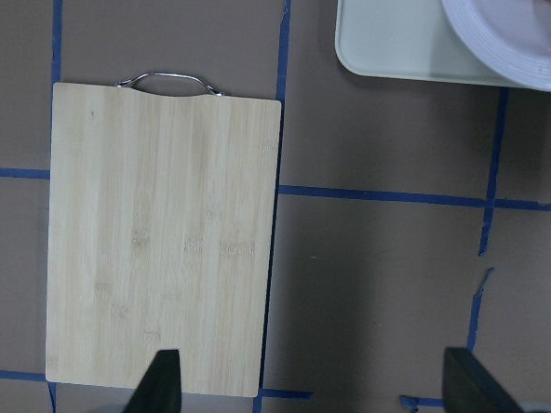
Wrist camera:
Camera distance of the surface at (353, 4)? 451 millimeters
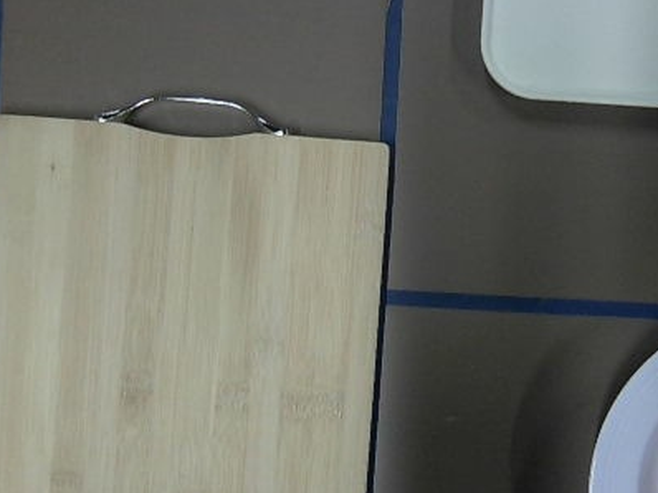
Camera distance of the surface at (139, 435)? 477 millimeters
